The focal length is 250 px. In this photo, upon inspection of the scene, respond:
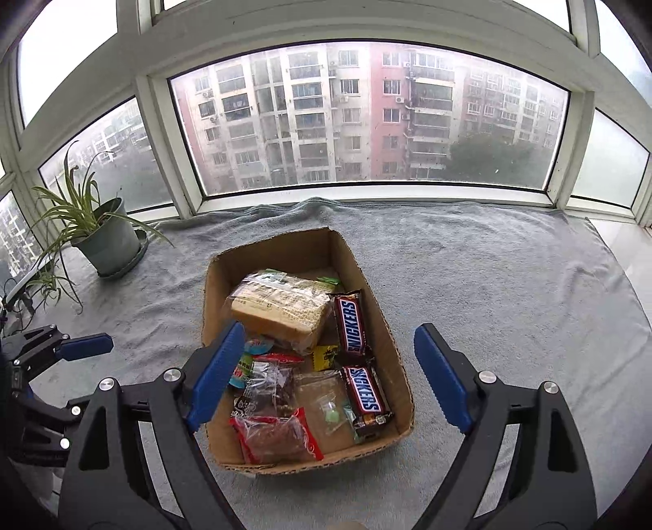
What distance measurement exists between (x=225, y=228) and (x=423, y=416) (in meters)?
0.432

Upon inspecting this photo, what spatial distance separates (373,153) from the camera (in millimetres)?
438

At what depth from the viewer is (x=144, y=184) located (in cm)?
46.6

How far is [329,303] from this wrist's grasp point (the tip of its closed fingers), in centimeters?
13.0

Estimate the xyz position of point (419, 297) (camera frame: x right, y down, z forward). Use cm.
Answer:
(12.0, 5.0, 30.7)

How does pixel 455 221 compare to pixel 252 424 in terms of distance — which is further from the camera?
pixel 455 221

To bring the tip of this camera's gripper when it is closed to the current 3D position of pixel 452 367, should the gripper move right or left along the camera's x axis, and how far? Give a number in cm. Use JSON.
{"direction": "right", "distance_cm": 4.3}

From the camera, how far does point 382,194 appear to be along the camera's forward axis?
462mm

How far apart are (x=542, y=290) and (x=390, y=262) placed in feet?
0.847

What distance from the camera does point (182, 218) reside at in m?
0.466

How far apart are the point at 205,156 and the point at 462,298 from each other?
1.703ft

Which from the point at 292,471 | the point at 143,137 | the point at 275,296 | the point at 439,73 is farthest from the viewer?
the point at 143,137

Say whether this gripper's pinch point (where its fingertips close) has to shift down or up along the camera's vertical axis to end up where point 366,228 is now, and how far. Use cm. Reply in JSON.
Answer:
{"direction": "up", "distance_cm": 8.6}

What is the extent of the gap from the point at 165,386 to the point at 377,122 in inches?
18.10

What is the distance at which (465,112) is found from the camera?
35.9 cm

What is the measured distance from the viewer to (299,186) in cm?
48.7

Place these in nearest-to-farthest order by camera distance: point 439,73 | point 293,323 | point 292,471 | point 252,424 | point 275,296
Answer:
point 292,471
point 252,424
point 293,323
point 275,296
point 439,73

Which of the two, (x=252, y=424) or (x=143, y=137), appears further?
(x=143, y=137)

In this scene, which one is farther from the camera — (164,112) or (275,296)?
(164,112)

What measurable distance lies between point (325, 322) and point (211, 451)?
169 millimetres

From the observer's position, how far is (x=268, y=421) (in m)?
0.184

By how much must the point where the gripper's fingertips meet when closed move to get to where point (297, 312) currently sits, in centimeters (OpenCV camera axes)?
(-3.1, 1.8, 11.7)

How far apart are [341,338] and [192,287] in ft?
0.823

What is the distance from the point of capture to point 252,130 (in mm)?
407

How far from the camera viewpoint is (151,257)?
41.0 centimetres

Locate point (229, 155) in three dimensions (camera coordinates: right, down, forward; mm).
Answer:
(-192, -202, 440)

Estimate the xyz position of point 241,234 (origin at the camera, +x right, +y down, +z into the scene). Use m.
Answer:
(-0.153, -0.042, 0.430)
